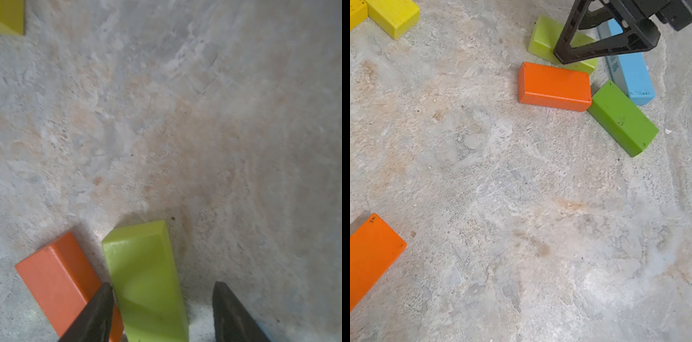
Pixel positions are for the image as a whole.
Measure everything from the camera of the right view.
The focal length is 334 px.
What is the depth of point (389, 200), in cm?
22.3
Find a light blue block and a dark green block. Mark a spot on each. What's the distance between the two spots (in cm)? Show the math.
Light blue block: at (632, 73), depth ≈ 29.6 cm
Dark green block: at (624, 117), depth ≈ 27.9 cm
Gap across the image ≈ 4.1 cm
Depth gap = 29.6 - 27.9 = 1.7 cm
Straight-line distance = √(gap across the image² + depth gap²) = √(4.1² + 1.7²) = 4.4 cm
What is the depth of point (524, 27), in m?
0.30
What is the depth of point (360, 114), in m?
0.24
